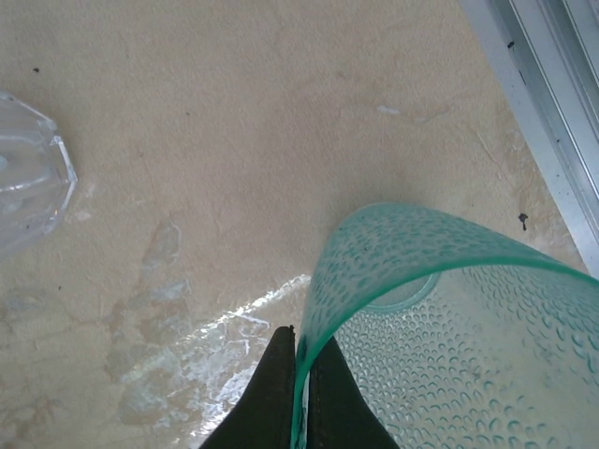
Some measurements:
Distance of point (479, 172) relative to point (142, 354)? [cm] I'd say 18.2 cm.
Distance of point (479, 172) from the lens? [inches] Looks like 6.3 in.
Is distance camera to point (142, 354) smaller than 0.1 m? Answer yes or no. no
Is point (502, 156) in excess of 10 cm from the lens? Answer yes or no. yes
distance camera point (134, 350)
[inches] Roughly 7.2 in from the viewpoint.
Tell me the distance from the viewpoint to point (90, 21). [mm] 146 mm from the camera.
